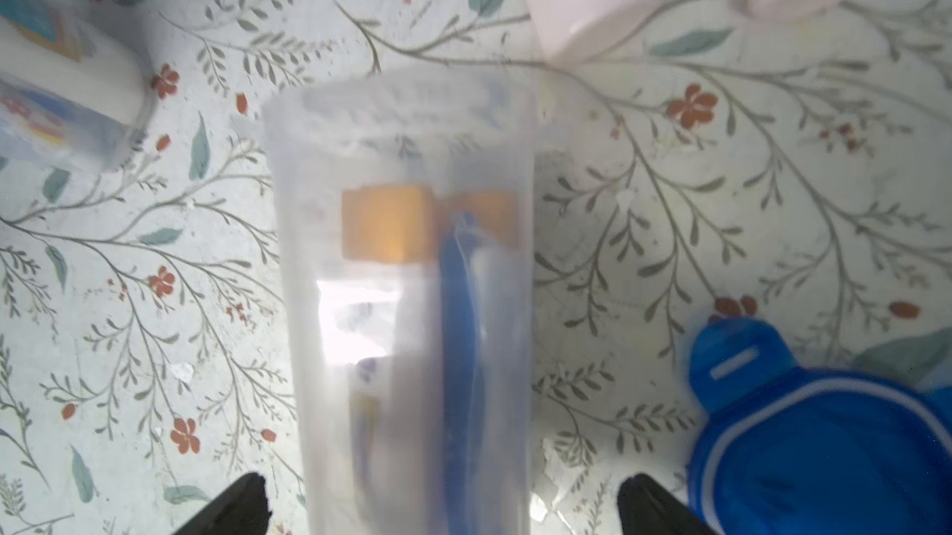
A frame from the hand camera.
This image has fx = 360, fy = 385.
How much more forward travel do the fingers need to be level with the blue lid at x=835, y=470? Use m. 0.025 m along the approach axis.
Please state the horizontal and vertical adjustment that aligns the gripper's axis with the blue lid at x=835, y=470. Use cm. It's 13.3 cm to the right and 2.2 cm down.
